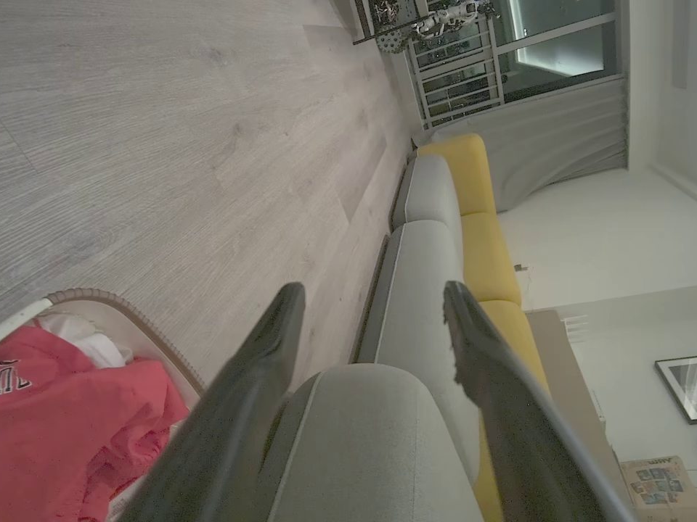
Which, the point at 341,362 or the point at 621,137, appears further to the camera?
the point at 621,137

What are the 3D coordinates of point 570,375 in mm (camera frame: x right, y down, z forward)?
(1178, 617, 1796)

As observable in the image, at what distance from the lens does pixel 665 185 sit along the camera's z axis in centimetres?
294.0

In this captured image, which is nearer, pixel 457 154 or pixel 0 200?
pixel 0 200

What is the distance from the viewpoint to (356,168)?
165.6 centimetres

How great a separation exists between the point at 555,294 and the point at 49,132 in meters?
2.610

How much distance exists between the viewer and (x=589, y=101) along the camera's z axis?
310.9cm

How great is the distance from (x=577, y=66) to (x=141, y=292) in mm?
4163

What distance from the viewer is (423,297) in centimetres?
129.5

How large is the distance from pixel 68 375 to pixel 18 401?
0.036 meters

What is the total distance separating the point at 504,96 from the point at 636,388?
2889 mm

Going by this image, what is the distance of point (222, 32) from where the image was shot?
0.865 meters

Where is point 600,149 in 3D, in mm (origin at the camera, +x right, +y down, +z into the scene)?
(2511, -1118, 3269)

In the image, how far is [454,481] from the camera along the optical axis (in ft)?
2.228

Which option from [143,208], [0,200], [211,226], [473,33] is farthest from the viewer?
[473,33]

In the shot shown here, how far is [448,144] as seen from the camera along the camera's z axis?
2.847 meters

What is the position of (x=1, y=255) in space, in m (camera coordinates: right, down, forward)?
(-0.383, -0.006, 0.411)

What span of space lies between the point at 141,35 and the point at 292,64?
2.110ft

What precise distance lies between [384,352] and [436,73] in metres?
3.253

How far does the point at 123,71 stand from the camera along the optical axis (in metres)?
0.596

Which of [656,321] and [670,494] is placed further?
[656,321]

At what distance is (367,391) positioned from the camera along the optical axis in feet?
2.266

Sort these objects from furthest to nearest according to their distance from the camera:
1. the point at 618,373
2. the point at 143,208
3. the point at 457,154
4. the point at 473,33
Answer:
1. the point at 473,33
2. the point at 457,154
3. the point at 618,373
4. the point at 143,208
